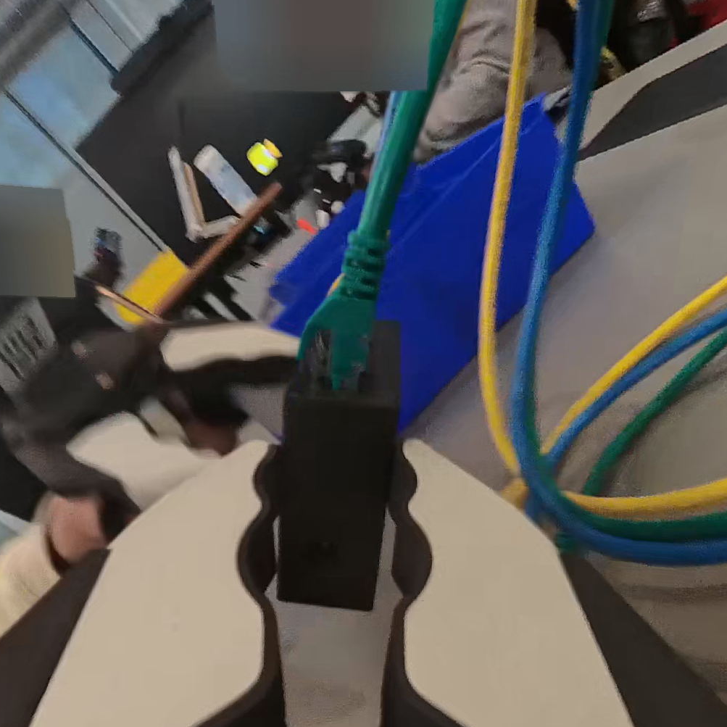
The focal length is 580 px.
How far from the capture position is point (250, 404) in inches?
11.16

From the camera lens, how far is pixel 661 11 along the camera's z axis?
1.420 meters

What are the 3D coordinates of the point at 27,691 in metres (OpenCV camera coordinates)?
(-0.041, 0.039, 0.061)

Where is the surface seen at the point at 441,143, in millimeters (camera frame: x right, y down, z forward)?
(139, -390, 1247)

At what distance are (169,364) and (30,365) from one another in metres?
0.070

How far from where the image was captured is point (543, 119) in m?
0.454

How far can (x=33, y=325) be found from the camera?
268mm

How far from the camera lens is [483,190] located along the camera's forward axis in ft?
1.454

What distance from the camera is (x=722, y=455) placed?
226 mm

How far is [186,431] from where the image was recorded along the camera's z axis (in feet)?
0.918

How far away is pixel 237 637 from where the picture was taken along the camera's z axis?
2.79 inches

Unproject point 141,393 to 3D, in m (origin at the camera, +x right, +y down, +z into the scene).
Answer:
(-0.104, 0.017, 0.268)

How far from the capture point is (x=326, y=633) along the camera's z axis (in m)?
0.303
